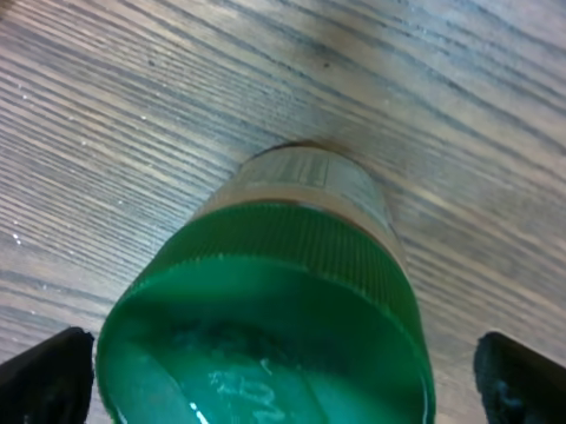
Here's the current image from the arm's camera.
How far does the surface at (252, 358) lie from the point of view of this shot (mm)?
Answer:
64 millimeters.
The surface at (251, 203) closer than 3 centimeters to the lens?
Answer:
No.
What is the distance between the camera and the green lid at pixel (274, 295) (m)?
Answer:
0.062 meters.
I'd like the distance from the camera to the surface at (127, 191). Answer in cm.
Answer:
15.5 centimeters.
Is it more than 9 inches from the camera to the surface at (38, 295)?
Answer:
No.
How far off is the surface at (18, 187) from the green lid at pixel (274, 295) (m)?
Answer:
0.151 meters.
